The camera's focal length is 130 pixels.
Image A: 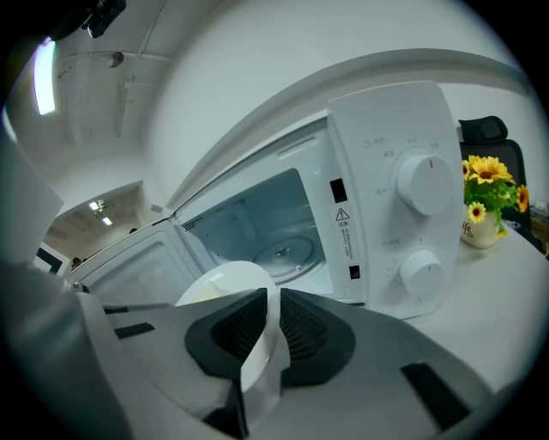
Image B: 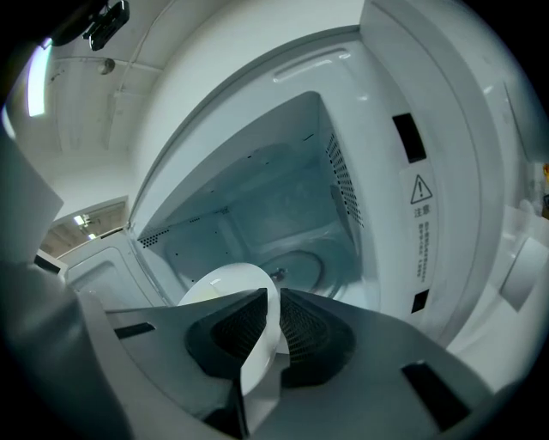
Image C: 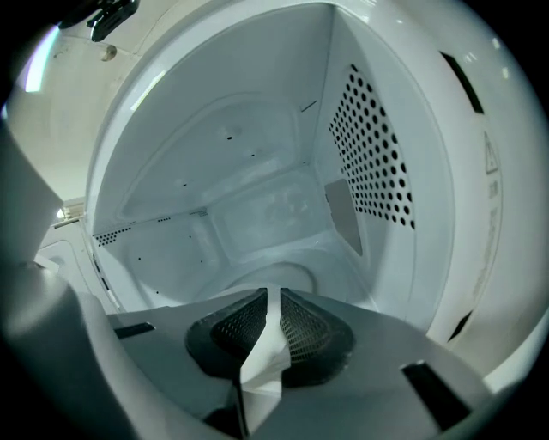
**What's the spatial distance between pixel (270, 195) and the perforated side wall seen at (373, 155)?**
25.6cm

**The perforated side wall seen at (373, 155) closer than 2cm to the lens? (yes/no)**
no

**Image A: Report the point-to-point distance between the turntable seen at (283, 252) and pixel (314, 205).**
23.2cm

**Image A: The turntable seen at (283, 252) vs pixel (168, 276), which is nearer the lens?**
pixel (168, 276)

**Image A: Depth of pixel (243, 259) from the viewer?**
38.6cm

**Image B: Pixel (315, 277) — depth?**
19.1cm

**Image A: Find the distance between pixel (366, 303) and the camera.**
12.1cm

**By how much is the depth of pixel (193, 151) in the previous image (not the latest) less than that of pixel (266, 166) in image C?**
15.9cm

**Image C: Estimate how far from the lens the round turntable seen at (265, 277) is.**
22.7cm

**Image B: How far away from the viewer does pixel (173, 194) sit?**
9.1cm

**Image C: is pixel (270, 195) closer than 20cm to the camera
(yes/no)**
no

